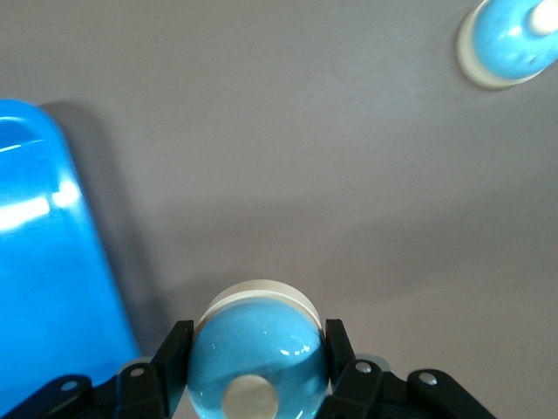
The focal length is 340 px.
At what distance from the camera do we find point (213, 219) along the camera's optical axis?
26.4 centimetres

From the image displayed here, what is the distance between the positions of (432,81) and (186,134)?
18.7 cm

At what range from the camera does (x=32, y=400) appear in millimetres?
97

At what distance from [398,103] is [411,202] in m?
0.075

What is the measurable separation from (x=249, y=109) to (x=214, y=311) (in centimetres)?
16.0

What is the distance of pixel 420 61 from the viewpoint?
0.244m

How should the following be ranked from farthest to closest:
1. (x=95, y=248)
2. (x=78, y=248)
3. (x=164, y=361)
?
(x=78, y=248), (x=95, y=248), (x=164, y=361)

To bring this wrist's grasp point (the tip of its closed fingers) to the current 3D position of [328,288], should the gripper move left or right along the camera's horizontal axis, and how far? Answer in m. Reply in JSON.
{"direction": "right", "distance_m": 0.049}

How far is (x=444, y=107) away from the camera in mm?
249

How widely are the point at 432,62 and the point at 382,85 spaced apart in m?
0.039

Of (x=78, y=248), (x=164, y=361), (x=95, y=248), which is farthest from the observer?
(x=78, y=248)

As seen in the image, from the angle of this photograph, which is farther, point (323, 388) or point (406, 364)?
point (406, 364)

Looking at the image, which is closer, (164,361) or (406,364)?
(164,361)

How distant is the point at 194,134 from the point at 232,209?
0.206 ft

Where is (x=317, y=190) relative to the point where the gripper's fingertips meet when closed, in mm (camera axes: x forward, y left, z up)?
(96, -39, 75)

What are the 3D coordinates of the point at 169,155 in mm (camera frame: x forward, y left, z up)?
(257, 85, 42)

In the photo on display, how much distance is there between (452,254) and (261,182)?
0.161 metres

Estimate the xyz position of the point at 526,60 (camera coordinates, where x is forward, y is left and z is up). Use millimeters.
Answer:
(212, -155, 95)

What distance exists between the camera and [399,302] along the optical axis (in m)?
0.272

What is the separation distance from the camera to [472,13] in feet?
0.776

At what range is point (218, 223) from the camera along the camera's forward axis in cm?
26.4

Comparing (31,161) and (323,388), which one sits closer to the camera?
(323,388)

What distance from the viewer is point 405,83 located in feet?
0.809

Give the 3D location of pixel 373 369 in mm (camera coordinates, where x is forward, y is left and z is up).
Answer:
(111, -31, -52)

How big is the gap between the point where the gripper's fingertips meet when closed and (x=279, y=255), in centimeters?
10.7

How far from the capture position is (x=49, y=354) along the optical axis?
0.280m

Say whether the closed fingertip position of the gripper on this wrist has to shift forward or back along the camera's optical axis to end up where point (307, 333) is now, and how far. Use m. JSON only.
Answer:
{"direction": "back", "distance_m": 0.032}
